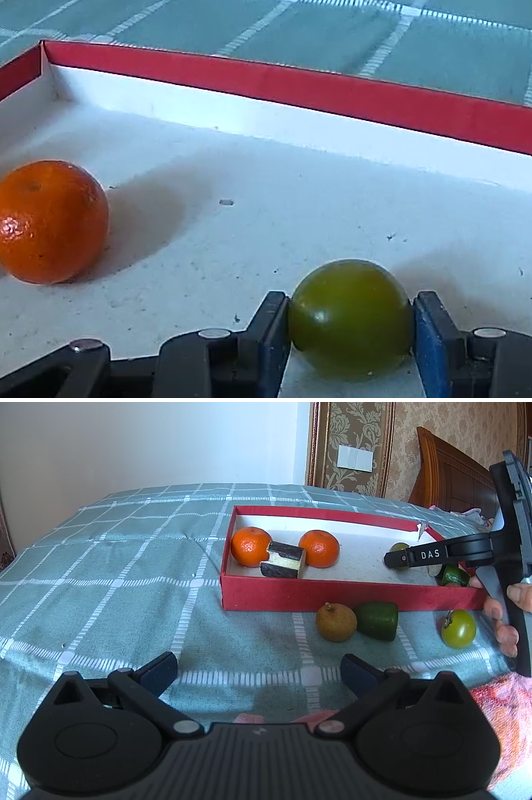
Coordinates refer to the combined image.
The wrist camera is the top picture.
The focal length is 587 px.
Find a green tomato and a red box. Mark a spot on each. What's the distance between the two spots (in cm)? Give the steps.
Green tomato: pixel (352, 316), depth ≈ 12.9 cm
Red box: pixel (513, 114), depth ≈ 21.8 cm
Offset in the image plane ≈ 8.2 cm
Depth offset = 21.8 − 12.9 = 8.9 cm
Straight-line distance = √(offset in the image plane² + depth offset²) = √(8.2² + 8.9²) = 12.1 cm
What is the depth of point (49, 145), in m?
0.253
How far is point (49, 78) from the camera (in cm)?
28.3
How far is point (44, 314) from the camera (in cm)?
17.4
